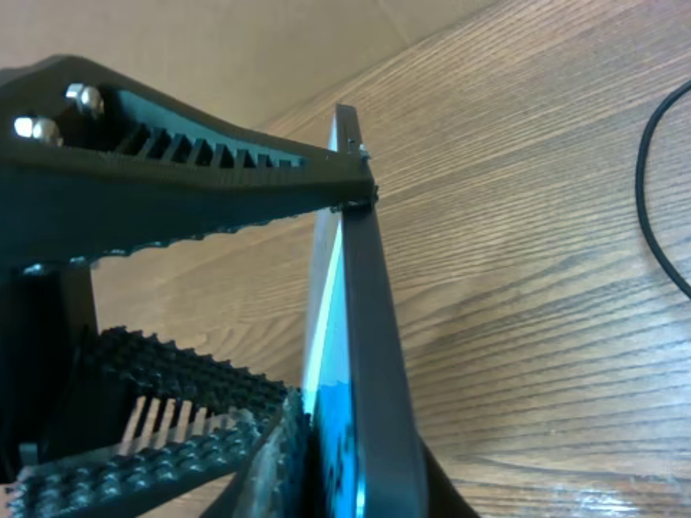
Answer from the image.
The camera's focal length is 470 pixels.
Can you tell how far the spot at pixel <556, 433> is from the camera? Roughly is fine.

27 centimetres

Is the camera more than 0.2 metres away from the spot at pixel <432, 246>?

Yes

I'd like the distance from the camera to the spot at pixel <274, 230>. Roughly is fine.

49 centimetres

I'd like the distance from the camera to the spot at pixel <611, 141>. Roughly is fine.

31 centimetres

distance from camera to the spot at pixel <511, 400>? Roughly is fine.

29 centimetres

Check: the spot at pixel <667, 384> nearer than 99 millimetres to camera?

No

